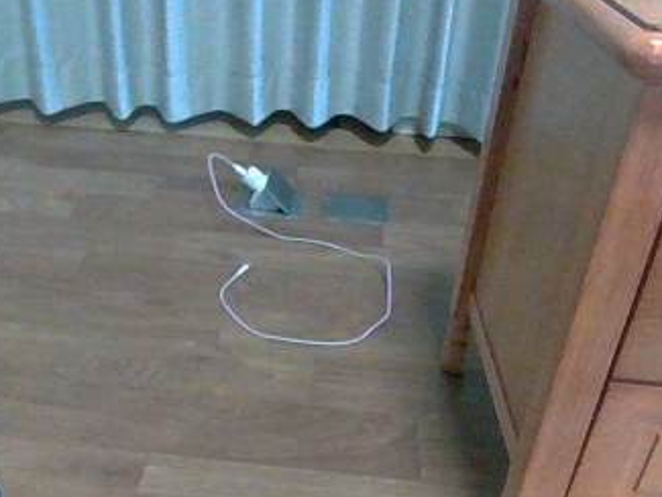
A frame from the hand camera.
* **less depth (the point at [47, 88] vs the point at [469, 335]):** The point at [469, 335]
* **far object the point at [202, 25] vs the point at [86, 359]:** The point at [202, 25]
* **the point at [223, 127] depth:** 1.8 meters
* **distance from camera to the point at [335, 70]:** 1.8 meters
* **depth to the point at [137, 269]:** 1.2 meters
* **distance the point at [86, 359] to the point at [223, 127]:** 0.9 meters
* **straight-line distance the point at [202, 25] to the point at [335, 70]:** 0.3 meters
